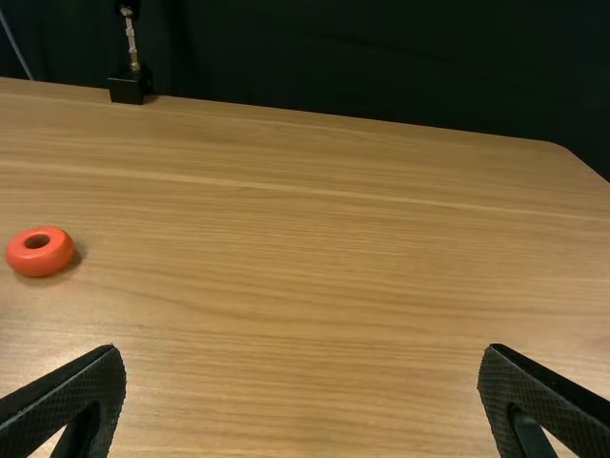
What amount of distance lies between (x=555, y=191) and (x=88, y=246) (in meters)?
0.55

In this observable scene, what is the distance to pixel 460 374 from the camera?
25.6 cm

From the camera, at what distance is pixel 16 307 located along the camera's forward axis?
25.5 centimetres

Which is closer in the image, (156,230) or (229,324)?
(229,324)

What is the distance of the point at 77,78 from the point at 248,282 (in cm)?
60.3

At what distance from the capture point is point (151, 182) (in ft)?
1.28

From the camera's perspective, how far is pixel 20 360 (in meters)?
0.23

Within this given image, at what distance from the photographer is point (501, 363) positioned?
84 mm

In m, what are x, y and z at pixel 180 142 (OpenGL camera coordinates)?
(-0.149, 0.111, -0.466)

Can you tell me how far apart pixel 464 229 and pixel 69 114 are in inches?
20.43

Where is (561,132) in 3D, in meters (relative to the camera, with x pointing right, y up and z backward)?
(0.484, 0.181, -0.673)

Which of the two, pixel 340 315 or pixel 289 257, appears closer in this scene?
pixel 340 315

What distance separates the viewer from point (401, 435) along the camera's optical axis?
219 millimetres

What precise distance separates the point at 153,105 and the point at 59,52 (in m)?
0.25

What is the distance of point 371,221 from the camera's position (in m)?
0.38

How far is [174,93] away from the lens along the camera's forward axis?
0.68 m

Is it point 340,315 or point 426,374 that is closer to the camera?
point 426,374

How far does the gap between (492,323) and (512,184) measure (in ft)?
0.88

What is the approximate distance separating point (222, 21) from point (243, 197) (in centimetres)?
38.2

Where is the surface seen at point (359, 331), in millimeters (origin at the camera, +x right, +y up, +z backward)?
(45, -75, -274)

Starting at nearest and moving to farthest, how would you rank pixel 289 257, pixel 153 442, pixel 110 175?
pixel 153 442 < pixel 289 257 < pixel 110 175

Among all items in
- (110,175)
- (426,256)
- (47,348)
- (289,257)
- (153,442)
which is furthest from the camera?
(110,175)

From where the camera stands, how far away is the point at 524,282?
1.110 ft
